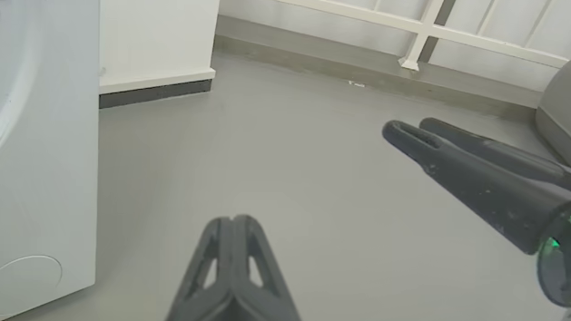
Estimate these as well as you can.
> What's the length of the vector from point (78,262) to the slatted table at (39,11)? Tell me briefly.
The camera can't see the slatted table from here.
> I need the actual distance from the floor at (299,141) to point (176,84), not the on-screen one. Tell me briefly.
The 3D distance between the floor at (299,141) and point (176,84) comes to 40.8 cm.
